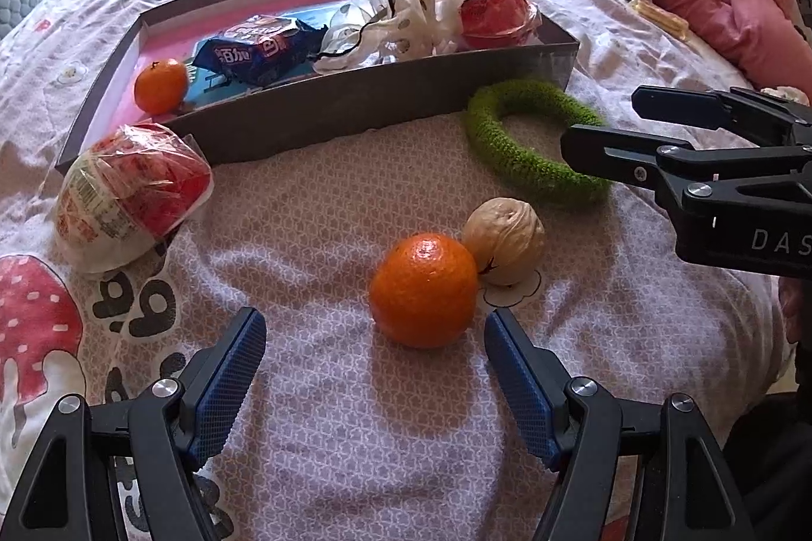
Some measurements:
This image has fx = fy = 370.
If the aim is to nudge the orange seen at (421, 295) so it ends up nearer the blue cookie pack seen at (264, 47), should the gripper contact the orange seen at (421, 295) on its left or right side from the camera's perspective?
Right.
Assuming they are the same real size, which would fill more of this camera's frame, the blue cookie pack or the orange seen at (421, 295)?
The orange.
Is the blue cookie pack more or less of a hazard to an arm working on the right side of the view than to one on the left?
Less.
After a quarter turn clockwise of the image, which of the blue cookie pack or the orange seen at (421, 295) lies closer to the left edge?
The orange.
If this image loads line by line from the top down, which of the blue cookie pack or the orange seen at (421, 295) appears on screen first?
The blue cookie pack.
